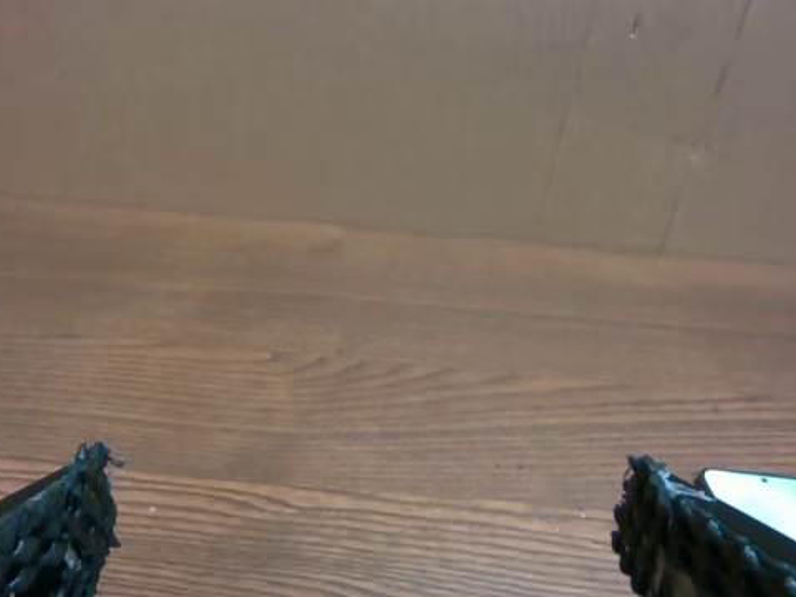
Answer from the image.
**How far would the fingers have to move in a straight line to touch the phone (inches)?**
13

